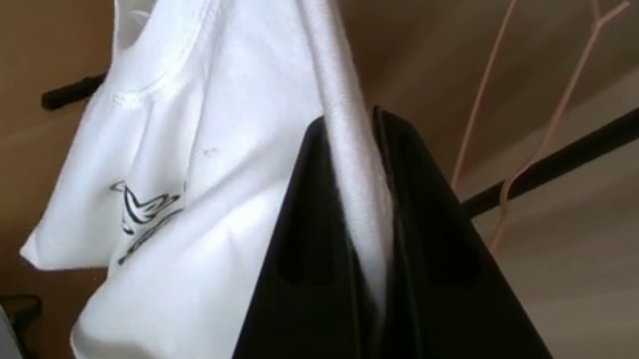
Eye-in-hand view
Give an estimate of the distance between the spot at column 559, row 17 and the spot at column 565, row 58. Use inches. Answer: 2.1 inches
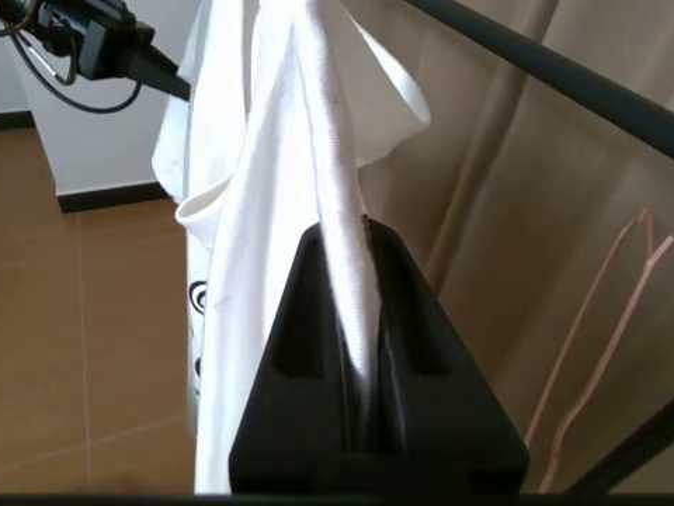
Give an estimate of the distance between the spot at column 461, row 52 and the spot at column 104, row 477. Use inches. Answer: 48.5 inches
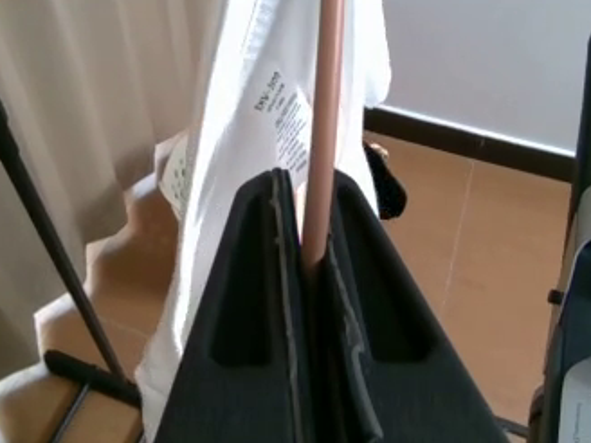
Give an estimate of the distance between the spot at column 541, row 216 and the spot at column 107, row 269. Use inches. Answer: 44.4 inches
